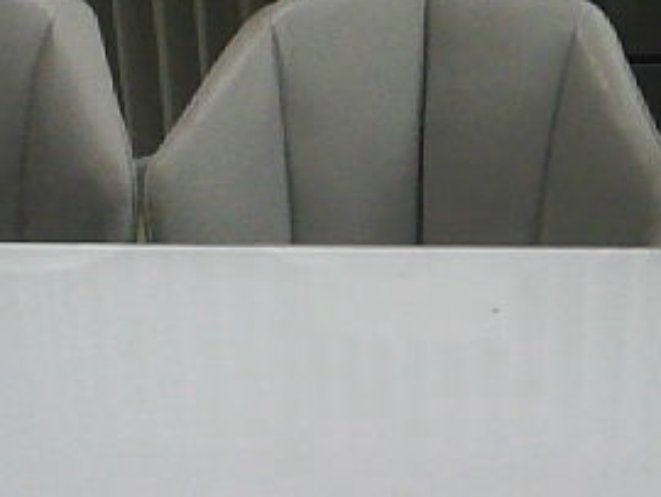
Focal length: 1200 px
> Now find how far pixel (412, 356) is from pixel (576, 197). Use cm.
43.9 cm or so.
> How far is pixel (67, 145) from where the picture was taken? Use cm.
That's 113.8 cm.
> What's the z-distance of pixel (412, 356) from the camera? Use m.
0.694 m.
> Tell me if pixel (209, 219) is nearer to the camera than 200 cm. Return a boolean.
True
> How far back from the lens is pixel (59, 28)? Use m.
Depth: 1.195 m.
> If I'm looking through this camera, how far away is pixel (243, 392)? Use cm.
It's 65.2 cm away.
